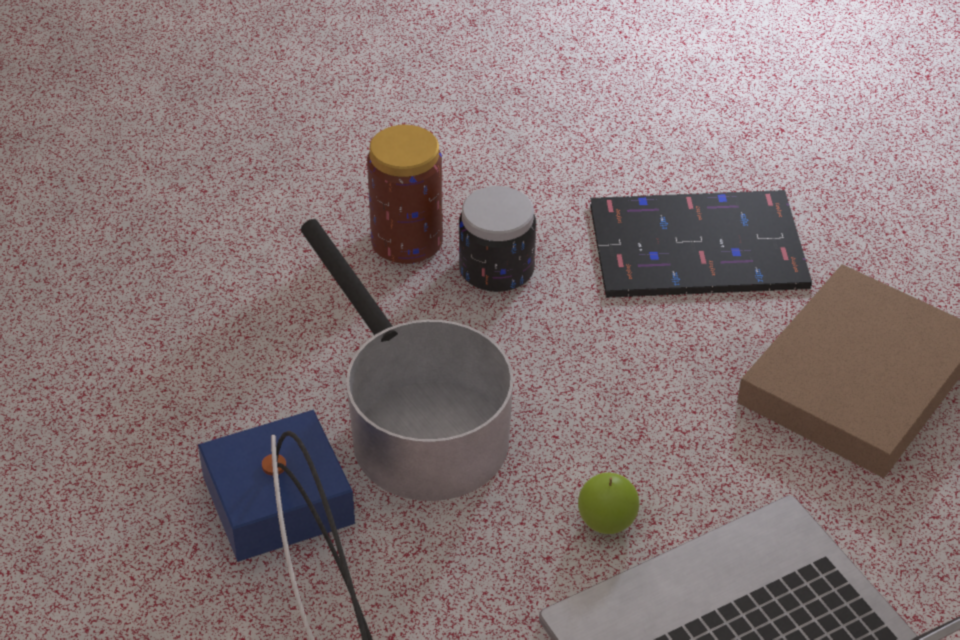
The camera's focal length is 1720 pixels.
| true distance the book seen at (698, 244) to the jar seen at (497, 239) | 0.26 m. |
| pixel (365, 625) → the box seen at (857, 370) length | 0.65 m. |
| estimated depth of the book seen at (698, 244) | 2.02 m. |
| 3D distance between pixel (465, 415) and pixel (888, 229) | 0.59 m. |
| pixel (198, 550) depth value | 1.71 m. |
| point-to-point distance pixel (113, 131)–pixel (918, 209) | 1.01 m. |
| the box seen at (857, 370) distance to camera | 1.84 m. |
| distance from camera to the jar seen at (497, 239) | 1.92 m. |
